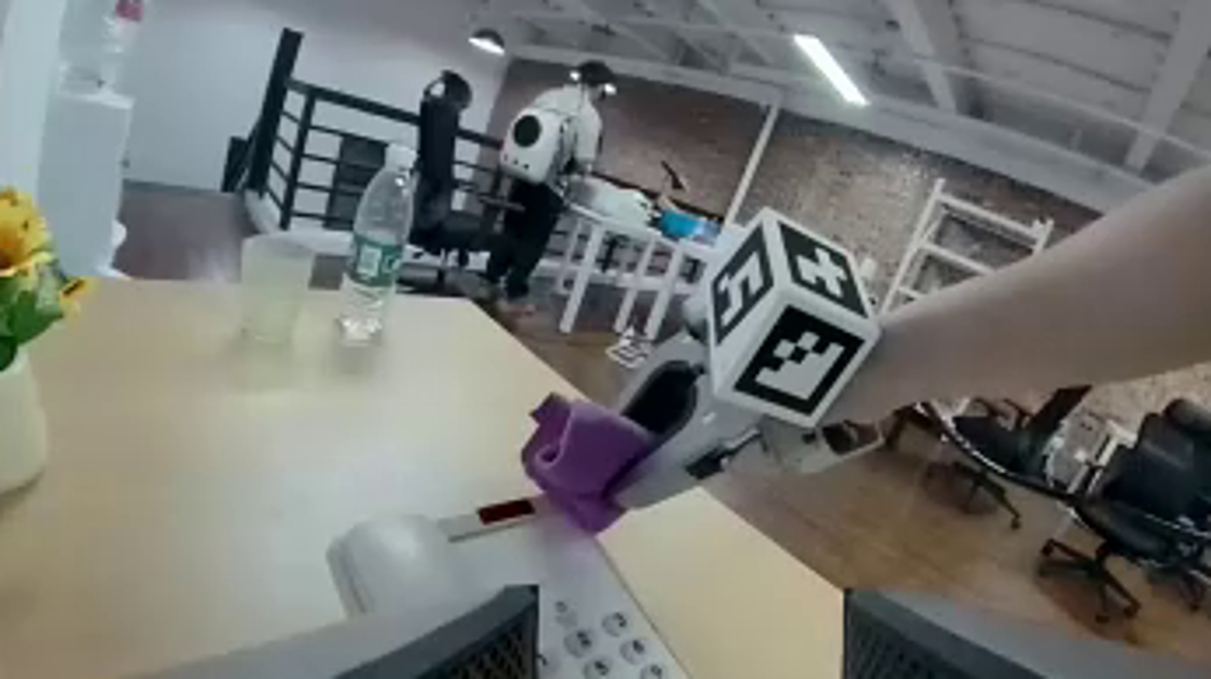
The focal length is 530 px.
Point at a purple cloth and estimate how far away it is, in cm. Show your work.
Position in the image: (579, 449)
Endpoints: (530, 438), (618, 480)
Span in the image = √((618 - 530)² + (480 - 438)²) = 98 px
Actual span ≈ 6.0 cm
Depth = focal length × actual span / span in the image = 530 × 6.0 / 98 = 32.4 cm
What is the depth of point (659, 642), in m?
0.297
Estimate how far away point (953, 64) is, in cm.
368.5
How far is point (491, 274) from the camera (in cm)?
322.3
